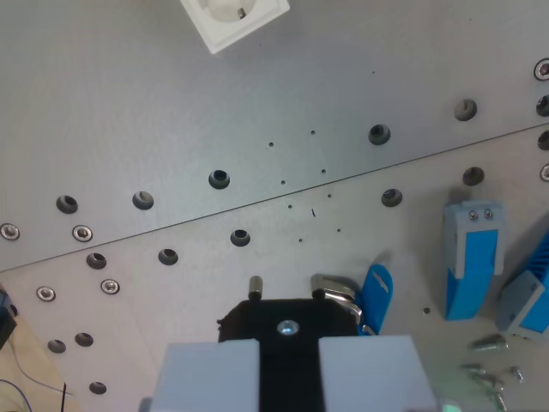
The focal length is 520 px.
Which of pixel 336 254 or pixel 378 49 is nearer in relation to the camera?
pixel 378 49

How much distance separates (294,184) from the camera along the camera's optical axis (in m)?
0.453

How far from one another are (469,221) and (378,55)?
0.154 m

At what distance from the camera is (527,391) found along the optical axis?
0.570 m

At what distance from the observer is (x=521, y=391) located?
1.869 feet

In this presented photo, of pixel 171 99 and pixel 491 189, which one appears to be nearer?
pixel 171 99

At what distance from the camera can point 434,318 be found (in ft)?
1.720

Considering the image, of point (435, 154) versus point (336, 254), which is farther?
point (336, 254)

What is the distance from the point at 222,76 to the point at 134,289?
222 millimetres

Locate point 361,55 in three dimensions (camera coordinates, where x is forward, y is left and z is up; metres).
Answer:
(0.405, -0.066, 0.125)

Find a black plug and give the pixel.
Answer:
(288,319)

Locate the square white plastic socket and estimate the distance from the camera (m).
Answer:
(233, 16), 0.352 m

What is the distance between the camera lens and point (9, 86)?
16.17 inches

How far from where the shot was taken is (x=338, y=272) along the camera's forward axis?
1.629 ft

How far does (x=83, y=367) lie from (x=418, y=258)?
357 millimetres

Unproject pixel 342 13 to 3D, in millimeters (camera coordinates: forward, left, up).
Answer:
(391, -50, 152)

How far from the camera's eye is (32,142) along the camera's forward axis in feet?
1.416

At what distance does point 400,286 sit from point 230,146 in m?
0.214

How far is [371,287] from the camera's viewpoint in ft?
1.614
